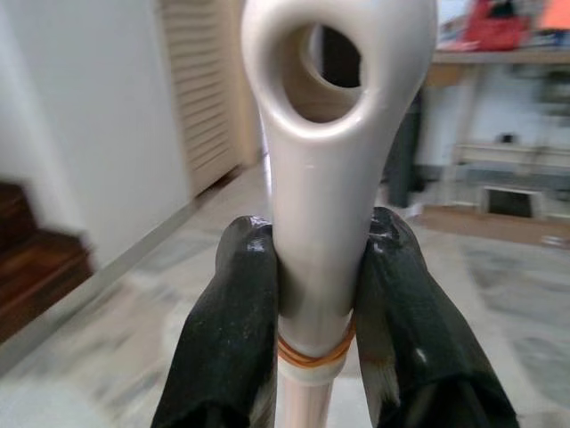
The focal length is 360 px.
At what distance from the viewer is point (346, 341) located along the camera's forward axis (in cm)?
9.8

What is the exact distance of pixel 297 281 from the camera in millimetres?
80

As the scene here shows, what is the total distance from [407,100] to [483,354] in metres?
0.046

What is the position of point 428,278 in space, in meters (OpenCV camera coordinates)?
(0.027, 0.013, 0.070)

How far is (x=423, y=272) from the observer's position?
0.071 m

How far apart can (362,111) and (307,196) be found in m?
0.018

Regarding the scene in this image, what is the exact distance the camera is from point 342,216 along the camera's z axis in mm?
68

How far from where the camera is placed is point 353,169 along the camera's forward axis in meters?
0.063

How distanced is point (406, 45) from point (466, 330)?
0.049m

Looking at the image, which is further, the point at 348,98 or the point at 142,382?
the point at 142,382

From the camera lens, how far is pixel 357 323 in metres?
0.083

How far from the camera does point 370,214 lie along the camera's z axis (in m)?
0.074

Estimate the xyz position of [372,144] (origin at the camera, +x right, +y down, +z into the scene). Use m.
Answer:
(0.014, -0.012, 0.062)

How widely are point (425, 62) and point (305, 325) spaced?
6.3cm

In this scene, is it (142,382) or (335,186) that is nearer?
(335,186)

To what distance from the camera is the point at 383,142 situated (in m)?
0.063

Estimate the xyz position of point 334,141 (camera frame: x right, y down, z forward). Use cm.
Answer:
(0.7, -1.2, 6.0)

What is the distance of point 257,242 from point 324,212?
1.8cm

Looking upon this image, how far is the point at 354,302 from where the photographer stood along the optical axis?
0.088 meters
